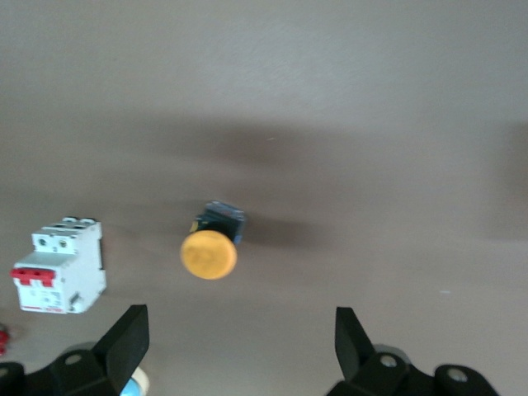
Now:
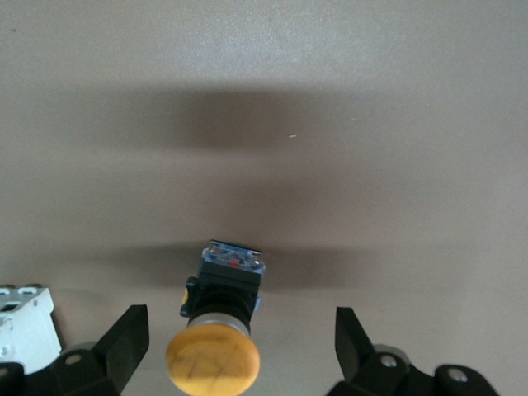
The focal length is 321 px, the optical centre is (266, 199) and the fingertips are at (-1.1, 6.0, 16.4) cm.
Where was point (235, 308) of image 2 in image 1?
[224, 232]
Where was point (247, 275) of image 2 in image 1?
[234, 221]
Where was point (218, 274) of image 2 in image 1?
[215, 216]
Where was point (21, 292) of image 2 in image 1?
[82, 221]
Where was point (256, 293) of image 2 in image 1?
[238, 231]
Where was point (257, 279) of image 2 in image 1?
[240, 224]
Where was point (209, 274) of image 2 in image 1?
[209, 215]
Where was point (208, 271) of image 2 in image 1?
[208, 213]
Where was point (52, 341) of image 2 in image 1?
[97, 258]
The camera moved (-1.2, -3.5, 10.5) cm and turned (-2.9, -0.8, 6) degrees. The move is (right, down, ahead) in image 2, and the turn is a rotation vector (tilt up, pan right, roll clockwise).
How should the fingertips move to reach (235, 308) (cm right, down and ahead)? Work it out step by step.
In image 1: (224, 232)
Lens distortion: small
Without the rotation = (224, 232) rotated by (2.9, 0.8, -6) degrees = (232, 220)
Parallax in y = 220 − 308 = -88 px
Pixels from centre = 220 − 199 = 21 px
Depth = (focal length × move down − pixels from centre × move ahead) ÷ parallax = (321 × (-3.5) − 21 × 10.5) ÷ (-88) = (-1123.5 − 220.5) ÷ (-88) = -1344 ÷ (-88) = 15.3 cm
Right of the camera = (x − centre x) × depth ÷ focal length = (235 − 266) × 15.3 ÷ 321 = -1.5 cm
Down from the camera = (y − centre y) × depth ÷ focal length = (308 − 199) × 15.3 ÷ 321 = 5.2 cm
From the fingertips = (right, down, depth) − fingertips = (-1.5, 5.2, 15.3) − (-1.1, 6.0, 16.4) = (-0.4, -0.8, -1.1) cm
Would closing now pinch that exact spot? yes
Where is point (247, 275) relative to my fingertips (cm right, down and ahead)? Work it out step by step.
In image 1: (234, 221)
Lens distortion: small
Without the rotation = (234, 221) rotated by (2.9, 0.8, -6) degrees = (240, 208)
Parallax in y = 208 − 275 = -67 px
Pixels from centre = 208 − 199 = 9 px
Depth = (focal length × move down − pixels from centre × move ahead) ÷ parallax = (321 × (-3.5) − 9 × 10.5) ÷ (-67) = (-1123.5 − 94.5) ÷ (-67) = -1218 ÷ (-67) = 18.2 cm
Right of the camera = (x − centre x) × depth ÷ focal length = (247 − 266) × 18.2 ÷ 321 = -1.1 cm
Down from the camera = (y − centre y) × depth ÷ focal length = (275 − 199) × 18.2 ÷ 321 = 4.3 cm
From the fingertips = (right, down, depth) − fingertips = (-1.1, 4.3, 18.2) − (-1.1, 6.0, 16.4) = (0.0, -1.7, 1.8) cm
Would closing now pinch that exact spot? no
